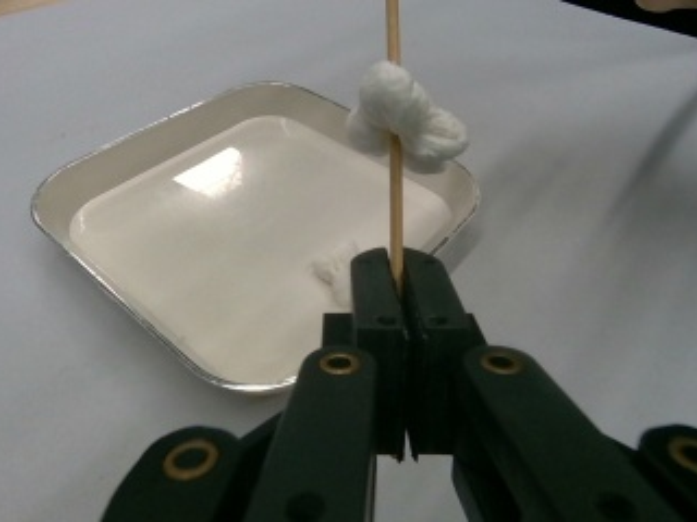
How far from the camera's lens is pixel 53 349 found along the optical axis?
0.535ft

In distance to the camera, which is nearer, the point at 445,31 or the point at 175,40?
the point at 175,40

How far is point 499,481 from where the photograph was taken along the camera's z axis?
2.55 inches

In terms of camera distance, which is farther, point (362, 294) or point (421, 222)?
point (421, 222)

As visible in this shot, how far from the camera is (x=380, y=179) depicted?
0.773ft

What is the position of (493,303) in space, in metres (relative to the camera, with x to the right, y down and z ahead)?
(0.058, 0.017, 0.190)

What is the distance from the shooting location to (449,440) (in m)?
0.078

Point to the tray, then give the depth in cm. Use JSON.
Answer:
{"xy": [57, 194], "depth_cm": 19.7}

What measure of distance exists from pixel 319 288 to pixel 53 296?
10.2cm

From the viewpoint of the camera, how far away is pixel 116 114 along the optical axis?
0.265 metres

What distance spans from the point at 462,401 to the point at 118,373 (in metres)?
0.130

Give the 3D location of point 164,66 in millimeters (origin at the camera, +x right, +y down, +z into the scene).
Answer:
(-121, -129, 307)

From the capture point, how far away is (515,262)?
0.206 meters

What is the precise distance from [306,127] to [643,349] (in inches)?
7.56

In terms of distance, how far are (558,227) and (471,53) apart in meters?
0.190

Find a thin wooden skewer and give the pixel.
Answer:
(397, 203)

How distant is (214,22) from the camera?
36.0 cm

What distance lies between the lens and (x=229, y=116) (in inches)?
10.08

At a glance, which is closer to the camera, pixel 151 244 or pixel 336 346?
pixel 336 346
